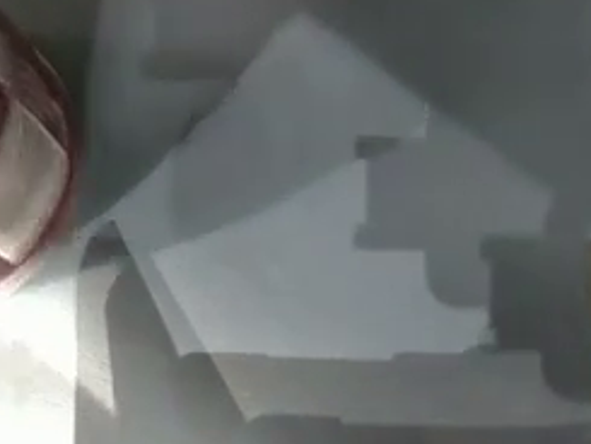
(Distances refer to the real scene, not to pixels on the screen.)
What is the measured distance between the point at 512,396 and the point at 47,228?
11.4 centimetres

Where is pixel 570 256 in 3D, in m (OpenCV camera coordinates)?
(0.062, 0.008, 0.186)

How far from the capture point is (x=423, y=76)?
0.643ft

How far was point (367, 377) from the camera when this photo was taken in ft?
0.583

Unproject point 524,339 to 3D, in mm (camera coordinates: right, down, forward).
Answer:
(51, 27, 181)

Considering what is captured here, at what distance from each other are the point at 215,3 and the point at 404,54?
0.158 feet

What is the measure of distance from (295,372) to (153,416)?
34 mm

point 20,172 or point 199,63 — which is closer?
point 20,172

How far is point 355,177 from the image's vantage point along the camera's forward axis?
0.622ft

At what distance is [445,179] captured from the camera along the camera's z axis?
190 millimetres

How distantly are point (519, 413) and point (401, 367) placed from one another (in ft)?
0.090

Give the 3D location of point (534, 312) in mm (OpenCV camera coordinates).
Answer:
(53, 21, 183)

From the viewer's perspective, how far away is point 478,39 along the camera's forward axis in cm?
19.9

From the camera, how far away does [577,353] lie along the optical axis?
18.1cm

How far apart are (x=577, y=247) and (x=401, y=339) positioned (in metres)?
0.046

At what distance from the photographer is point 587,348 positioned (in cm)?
18.1

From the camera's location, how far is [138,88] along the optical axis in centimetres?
19.4

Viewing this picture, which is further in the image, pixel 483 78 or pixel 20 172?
pixel 483 78

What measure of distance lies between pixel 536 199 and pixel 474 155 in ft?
0.057

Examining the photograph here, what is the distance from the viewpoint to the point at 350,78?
0.196 meters
